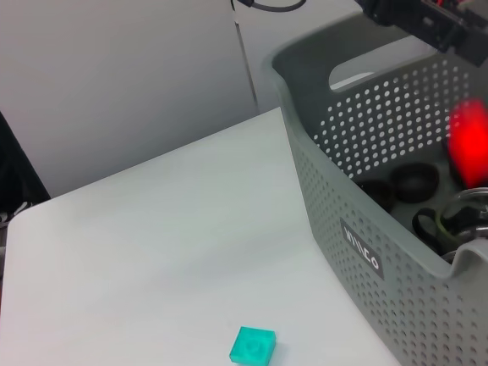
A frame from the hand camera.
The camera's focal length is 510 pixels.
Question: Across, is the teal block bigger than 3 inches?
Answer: Nope.

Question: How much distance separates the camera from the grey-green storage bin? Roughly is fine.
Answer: About 20 inches.

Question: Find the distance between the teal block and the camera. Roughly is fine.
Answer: About 17 inches.

